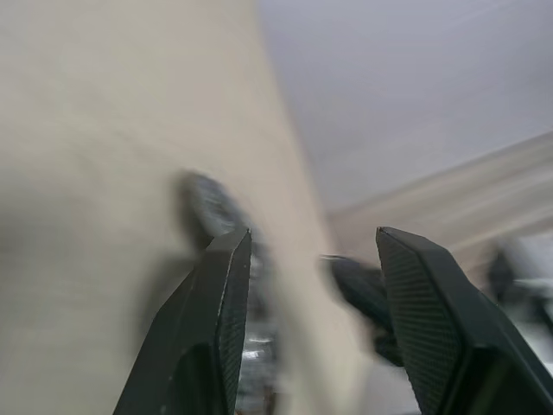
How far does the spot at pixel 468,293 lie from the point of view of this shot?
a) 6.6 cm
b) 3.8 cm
a
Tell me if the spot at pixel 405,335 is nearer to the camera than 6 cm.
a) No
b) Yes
a
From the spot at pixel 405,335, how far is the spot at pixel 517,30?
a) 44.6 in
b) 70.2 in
a
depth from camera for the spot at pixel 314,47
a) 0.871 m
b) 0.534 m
a
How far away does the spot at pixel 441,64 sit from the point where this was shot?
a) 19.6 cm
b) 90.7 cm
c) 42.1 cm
b
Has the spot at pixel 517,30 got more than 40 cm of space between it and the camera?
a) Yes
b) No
a
